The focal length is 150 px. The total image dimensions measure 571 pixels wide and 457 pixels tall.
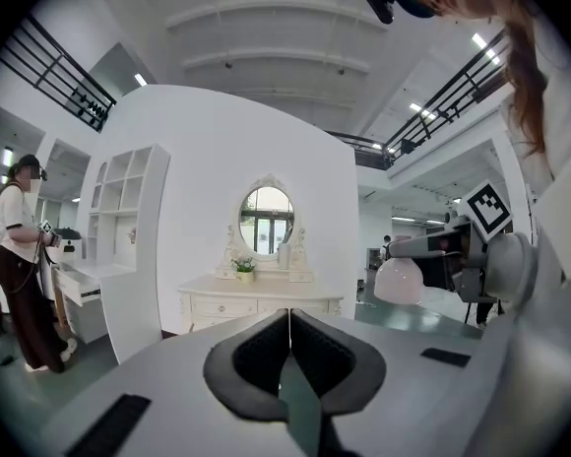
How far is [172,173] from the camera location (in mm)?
1252

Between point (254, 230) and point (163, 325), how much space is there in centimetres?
134.2

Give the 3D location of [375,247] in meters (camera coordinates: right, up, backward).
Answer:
(2.793, -0.577, -4.147)

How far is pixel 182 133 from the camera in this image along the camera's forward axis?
131.1cm

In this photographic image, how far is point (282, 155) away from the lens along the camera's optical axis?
51.13 inches

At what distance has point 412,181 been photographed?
2517 millimetres

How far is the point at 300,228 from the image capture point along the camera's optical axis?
1.20 metres

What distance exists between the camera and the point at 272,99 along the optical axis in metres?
3.81

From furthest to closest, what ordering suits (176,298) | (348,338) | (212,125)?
(212,125)
(176,298)
(348,338)

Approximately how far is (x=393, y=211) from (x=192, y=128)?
5653 mm

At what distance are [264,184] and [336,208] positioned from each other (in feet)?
2.14

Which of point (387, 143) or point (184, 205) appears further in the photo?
point (387, 143)

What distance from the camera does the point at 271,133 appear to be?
132.7cm

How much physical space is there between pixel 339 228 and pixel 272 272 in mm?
677

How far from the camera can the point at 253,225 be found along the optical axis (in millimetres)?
1214

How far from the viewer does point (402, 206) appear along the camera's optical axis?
4.33 metres

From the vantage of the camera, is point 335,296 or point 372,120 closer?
point 335,296

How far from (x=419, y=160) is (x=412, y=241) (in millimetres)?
3374

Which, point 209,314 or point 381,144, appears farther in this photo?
point 381,144

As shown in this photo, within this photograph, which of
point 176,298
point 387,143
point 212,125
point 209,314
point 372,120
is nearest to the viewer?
point 209,314

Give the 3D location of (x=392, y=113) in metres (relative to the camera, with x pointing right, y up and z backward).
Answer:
(3.081, 3.431, -3.182)

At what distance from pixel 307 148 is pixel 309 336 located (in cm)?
151.2

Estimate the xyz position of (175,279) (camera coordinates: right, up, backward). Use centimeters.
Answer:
(-100.1, -44.9, -113.8)
